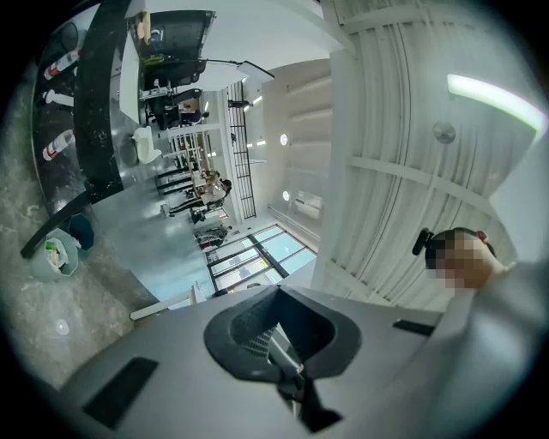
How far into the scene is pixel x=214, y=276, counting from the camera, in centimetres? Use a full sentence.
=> Pixel x=214, y=276 has a depth from the camera of 492.5 centimetres.
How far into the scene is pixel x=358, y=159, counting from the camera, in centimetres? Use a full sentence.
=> Pixel x=358, y=159 has a depth from the camera of 138.9 centimetres.
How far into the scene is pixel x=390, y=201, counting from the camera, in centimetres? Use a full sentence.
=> Pixel x=390, y=201 has a depth from the camera of 134.8 centimetres.
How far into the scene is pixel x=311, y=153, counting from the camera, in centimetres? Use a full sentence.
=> Pixel x=311, y=153 has a depth from the camera of 519.0 centimetres.
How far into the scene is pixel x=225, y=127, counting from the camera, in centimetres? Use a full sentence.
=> Pixel x=225, y=127 has a depth from the camera of 466.9 centimetres.
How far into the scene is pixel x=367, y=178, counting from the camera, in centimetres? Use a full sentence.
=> Pixel x=367, y=178 has a depth from the camera of 151.4 centimetres.
